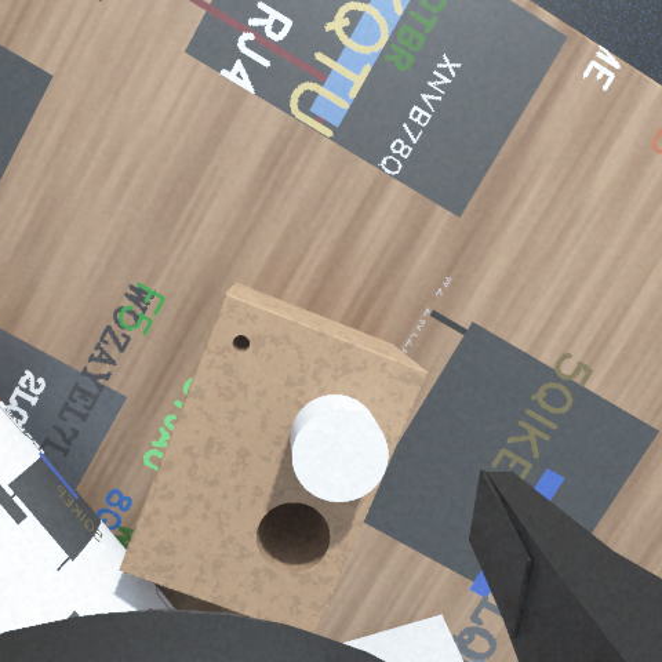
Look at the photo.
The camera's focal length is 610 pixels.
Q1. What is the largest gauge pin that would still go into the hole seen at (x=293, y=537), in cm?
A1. 2

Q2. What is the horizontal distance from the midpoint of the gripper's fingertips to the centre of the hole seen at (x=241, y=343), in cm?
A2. 3

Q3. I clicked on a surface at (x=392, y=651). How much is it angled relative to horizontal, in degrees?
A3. 90

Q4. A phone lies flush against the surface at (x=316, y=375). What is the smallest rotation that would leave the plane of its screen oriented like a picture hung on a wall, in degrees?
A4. 90

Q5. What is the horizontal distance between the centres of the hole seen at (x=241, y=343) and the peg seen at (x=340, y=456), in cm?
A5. 4

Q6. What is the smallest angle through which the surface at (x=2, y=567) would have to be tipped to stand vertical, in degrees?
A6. 53

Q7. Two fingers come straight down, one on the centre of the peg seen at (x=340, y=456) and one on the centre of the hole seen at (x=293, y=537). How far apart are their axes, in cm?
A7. 3

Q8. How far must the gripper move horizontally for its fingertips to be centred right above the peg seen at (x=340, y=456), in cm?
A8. 3

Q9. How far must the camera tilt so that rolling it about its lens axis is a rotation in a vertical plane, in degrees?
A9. 81

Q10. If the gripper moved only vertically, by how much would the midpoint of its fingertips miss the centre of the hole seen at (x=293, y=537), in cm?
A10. 3

